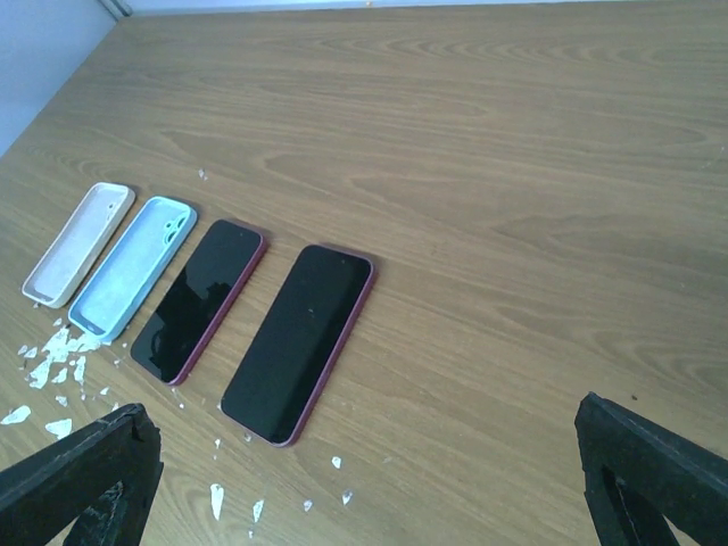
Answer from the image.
1. Give me the range from the camera to the point at (59, 199).
56.6cm.
2. Looking at this photo, what's the depth of the point at (81, 68)?
73.8cm.
3. Depth to the point at (367, 400), please.
29.4cm.
4. Where along the depth axis is the point at (189, 439), counting from the camera?
33.1cm.
5. Give me the range from the camera to the point at (330, 341).
31.4cm.
6. Say whether the point at (677, 171) sits closer to the lens than the point at (547, 96) does.
Yes.
7. I want to know how far the point at (330, 341) is from the point at (677, 171).
25.7cm.
